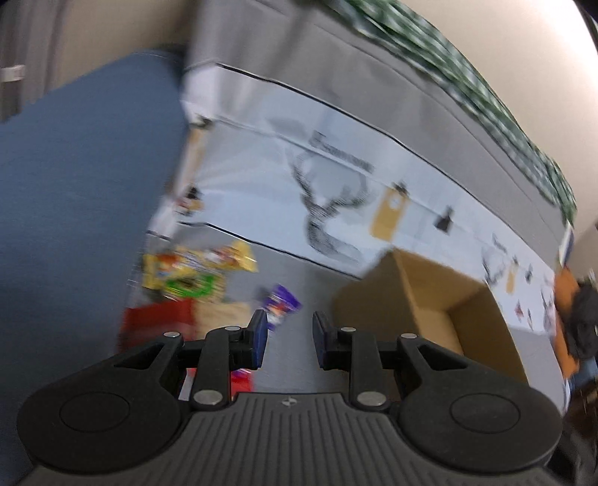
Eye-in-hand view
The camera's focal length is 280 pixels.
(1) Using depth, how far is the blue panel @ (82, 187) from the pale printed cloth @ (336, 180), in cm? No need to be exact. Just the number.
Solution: 44
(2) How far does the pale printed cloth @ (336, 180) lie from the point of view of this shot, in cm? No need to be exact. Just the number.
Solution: 51
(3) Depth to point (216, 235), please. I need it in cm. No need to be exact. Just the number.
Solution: 38
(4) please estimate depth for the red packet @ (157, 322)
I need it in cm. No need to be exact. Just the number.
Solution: 23
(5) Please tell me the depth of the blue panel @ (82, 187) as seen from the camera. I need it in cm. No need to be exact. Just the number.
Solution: 14
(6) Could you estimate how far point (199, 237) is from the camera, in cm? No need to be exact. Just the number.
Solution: 37
